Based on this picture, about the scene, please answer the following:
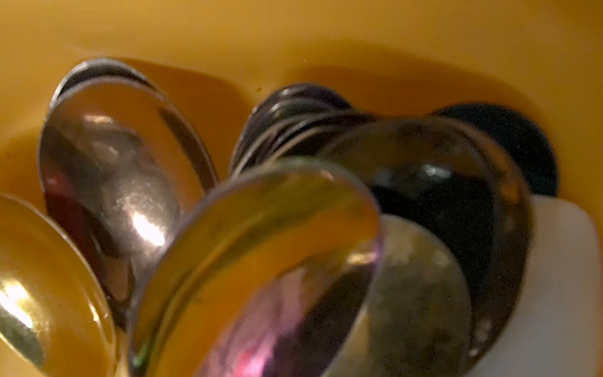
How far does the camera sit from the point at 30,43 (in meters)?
0.081

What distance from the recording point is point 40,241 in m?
0.085

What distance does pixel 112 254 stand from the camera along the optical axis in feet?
0.310

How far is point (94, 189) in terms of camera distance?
9.1cm

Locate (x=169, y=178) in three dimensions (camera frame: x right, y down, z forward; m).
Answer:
(-0.026, -0.002, 0.094)

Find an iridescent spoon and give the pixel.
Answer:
(254, 306)

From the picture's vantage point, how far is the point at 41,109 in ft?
0.321

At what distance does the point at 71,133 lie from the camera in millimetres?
88

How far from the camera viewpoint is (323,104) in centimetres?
9.9

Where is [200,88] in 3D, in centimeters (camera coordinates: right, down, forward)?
(-2.2, -1.9, 10.2)

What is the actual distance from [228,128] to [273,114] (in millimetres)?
12

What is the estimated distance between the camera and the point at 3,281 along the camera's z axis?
0.083 metres
